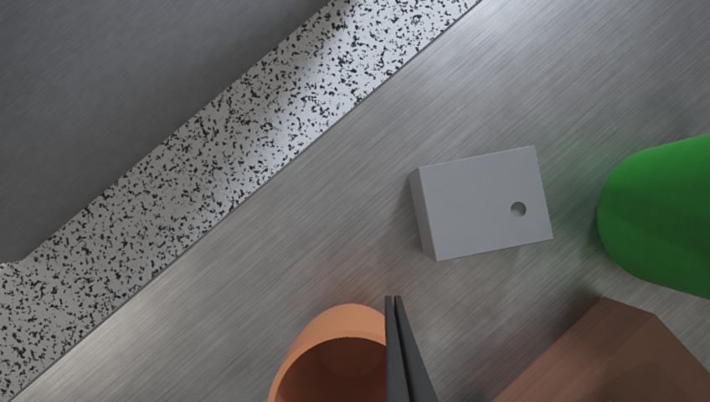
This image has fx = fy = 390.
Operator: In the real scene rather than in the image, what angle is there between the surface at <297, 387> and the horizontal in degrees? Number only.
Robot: 84
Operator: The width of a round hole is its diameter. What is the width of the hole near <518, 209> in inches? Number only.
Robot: 0.3
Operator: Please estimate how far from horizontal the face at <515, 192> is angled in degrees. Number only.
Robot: 0
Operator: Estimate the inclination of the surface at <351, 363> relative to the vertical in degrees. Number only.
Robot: 90
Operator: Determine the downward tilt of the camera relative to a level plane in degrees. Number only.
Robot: 89
